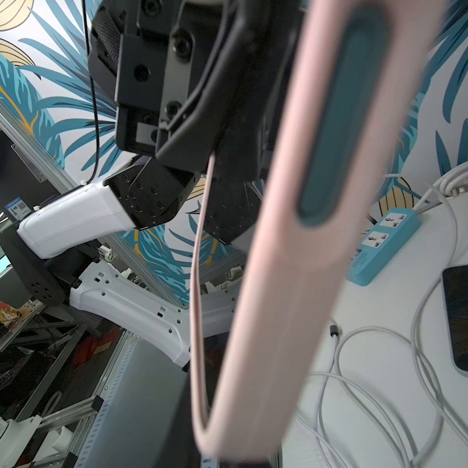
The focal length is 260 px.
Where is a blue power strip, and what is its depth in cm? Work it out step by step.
Pixel: (388, 236)
Endpoints: (349, 280), (411, 209)
Size in pixels = sqrt((411 - 349)^2 + (280 - 209)^2) = 94 px
Actual size ≈ 16.7 cm
Depth = focal length * actual size / size in pixels = 260 * 16.7 / 94 = 46.2 cm
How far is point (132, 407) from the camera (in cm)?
63.1
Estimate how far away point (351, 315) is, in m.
0.442
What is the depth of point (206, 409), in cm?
7.4
